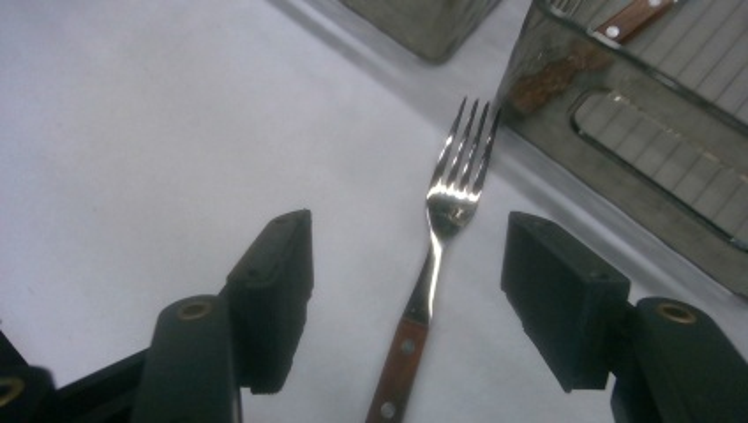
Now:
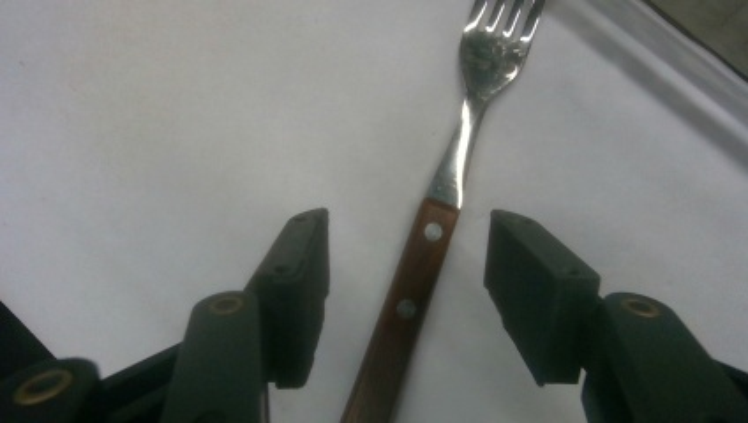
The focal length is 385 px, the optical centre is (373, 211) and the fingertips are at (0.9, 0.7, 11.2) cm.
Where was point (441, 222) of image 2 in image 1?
[414, 339]
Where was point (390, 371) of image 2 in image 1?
out of view
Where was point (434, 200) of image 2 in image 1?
[409, 320]
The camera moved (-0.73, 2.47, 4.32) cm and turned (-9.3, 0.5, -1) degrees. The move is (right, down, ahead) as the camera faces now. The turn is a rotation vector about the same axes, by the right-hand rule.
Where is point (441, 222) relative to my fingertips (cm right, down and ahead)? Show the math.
Match in image 1: (414, 339)
Lens distortion: small
Without the rotation = (414, 339) rotated by (9.3, -0.5, 1) degrees = (407, 273)
Parallax in y = 273 - 222 = 51 px
Pixels from centre = 273 - 211 = 62 px
Depth = (focal length · move down - pixels from centre · move ahead) / parallax = (385 · 2.47 - 62 · 4.32) / 51 = (950.95 - 267.84) / 51 = 683.11 / 51 = 13.4 cm
Right of the camera = (x - centre x) · depth / focal length = (441 - 373) · 13.4 / 385 = 2.4 cm
Down from the camera = (y - centre y) · depth / focal length = (222 - 211) · 13.4 / 385 = 0.4 cm
From the fingertips = (right, down, depth) - fingertips = (2.4, 0.4, 13.4) - (0.9, 0.7, 11.2) = (1.5, -0.3, 2.2) cm
Would closing now pinch that exact spot? no
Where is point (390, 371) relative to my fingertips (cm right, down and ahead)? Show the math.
Match in image 1: out of view, so can't triangulate
Depth by eye ≈ 12.5 cm
Right of the camera = (x - centre x) · depth / focal length = (390 - 373) · 12.5 / 385 = 0.6 cm
Down from the camera = (y - centre y) · depth / focal length = (371 - 211) · 12.5 / 385 = 5.2 cm
From the fingertips = (right, down, depth) - fingertips = (0.6, 5.2, 12.5) - (0.9, 0.7, 11.2) = (-0.3, 4.5, 1.3) cm
Would closing now pinch that exact spot? no
